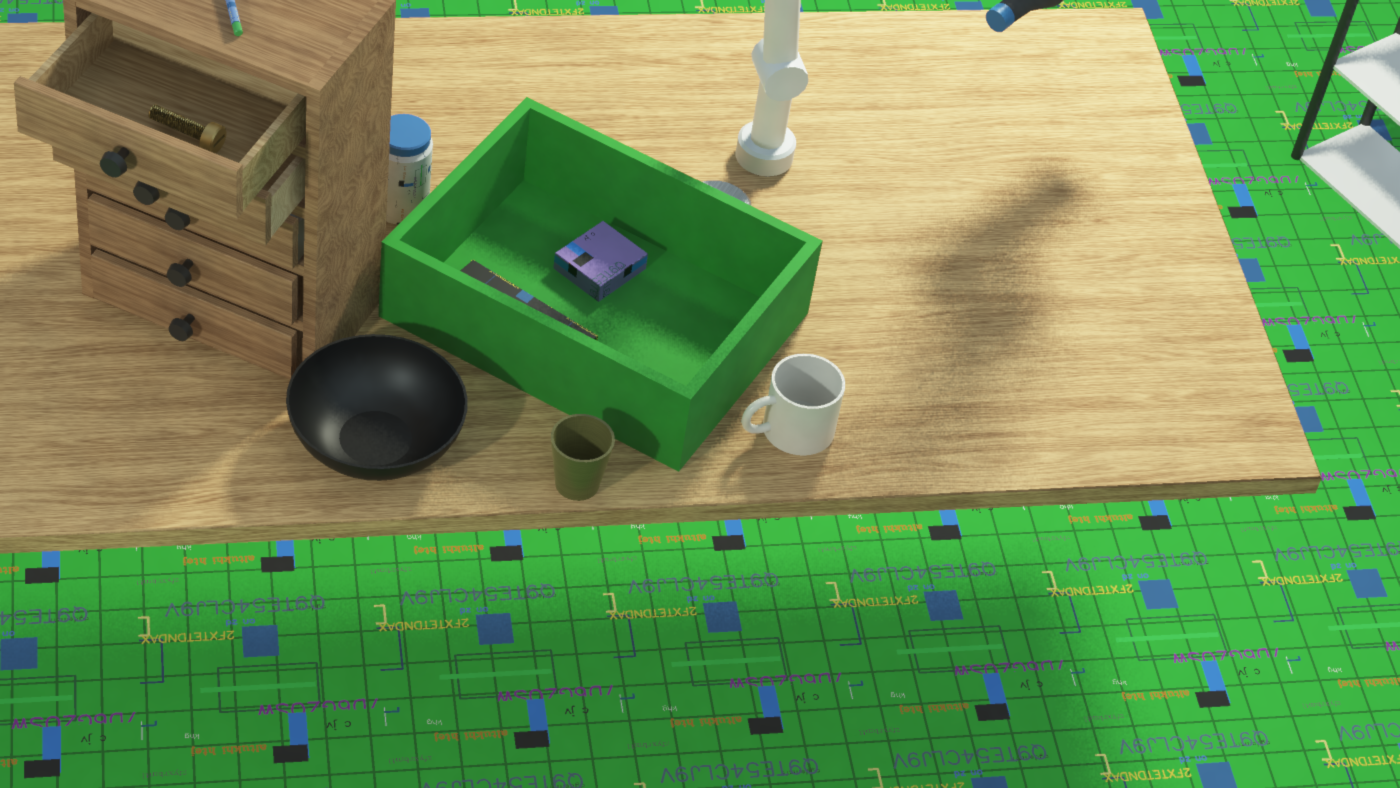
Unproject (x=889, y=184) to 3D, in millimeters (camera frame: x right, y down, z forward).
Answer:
(232, -257, 3535)

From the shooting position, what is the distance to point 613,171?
132.74 inches

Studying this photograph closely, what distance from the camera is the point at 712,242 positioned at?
3.360 meters

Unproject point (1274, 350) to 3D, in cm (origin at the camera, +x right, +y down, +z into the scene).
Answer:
(91.4, -6.9, 458.9)

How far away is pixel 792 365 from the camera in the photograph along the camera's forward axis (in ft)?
10.574

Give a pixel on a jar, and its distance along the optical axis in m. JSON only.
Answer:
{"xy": [408, 165], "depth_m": 3.316}

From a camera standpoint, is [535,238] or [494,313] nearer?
[494,313]

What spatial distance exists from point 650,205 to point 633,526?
0.920 m

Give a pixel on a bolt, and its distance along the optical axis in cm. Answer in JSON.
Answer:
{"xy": [206, 134], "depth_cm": 289.9}

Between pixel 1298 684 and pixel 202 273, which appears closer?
pixel 202 273

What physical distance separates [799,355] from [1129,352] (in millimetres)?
429

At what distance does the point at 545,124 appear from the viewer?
3.382 m

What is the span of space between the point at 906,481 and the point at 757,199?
46.3 centimetres

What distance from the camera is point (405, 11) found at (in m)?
4.902

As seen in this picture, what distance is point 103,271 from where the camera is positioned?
10.498 ft

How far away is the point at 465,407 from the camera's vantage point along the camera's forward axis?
10.250 feet

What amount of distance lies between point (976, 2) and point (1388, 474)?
119.0cm

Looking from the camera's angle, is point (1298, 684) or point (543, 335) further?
point (1298, 684)

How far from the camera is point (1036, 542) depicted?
4.263 m
